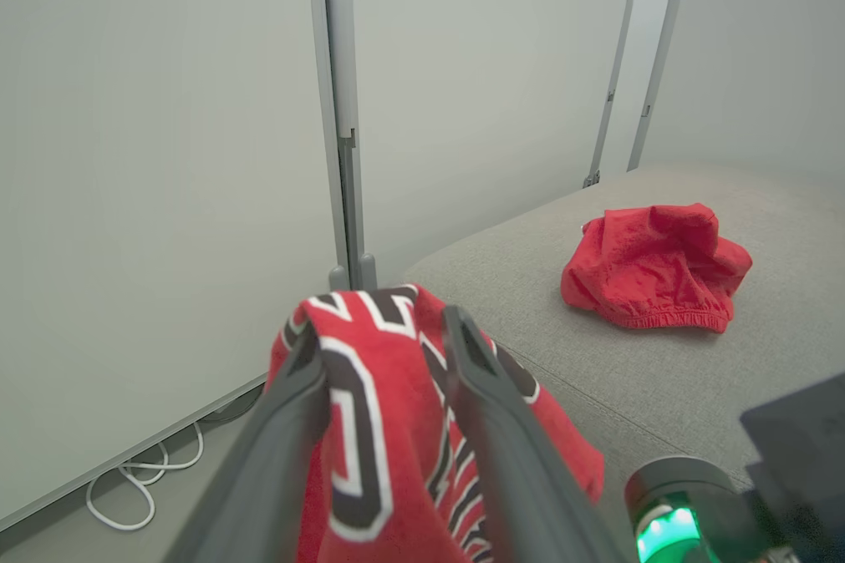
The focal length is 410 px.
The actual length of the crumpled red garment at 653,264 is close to 186 millimetres.
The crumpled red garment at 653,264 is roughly 125 millimetres across.
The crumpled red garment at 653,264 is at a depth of 429 millimetres.
